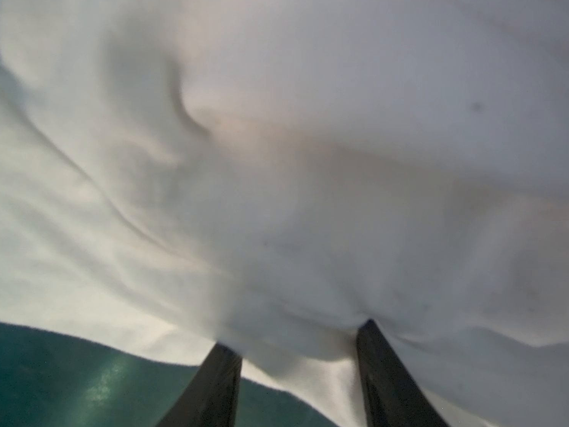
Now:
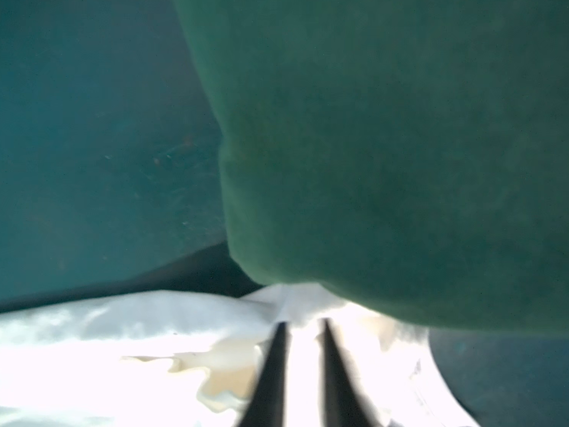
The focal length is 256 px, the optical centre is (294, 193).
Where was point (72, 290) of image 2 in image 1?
out of view
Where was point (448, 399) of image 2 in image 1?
out of view
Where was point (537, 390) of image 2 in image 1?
out of view
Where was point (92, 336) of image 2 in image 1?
out of view
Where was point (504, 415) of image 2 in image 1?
out of view
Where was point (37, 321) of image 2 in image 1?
out of view
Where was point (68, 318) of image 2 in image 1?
out of view
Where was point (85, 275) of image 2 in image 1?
out of view
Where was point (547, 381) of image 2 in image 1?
out of view
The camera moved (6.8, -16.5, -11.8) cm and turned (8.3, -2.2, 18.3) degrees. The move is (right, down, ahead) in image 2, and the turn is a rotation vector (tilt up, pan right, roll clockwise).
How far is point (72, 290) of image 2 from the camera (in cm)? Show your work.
In image 1: out of view, so can't triangulate
Depth ~ 17.8 cm
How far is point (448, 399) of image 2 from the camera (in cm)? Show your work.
In image 1: out of view, so can't triangulate
Depth ~ 17.6 cm
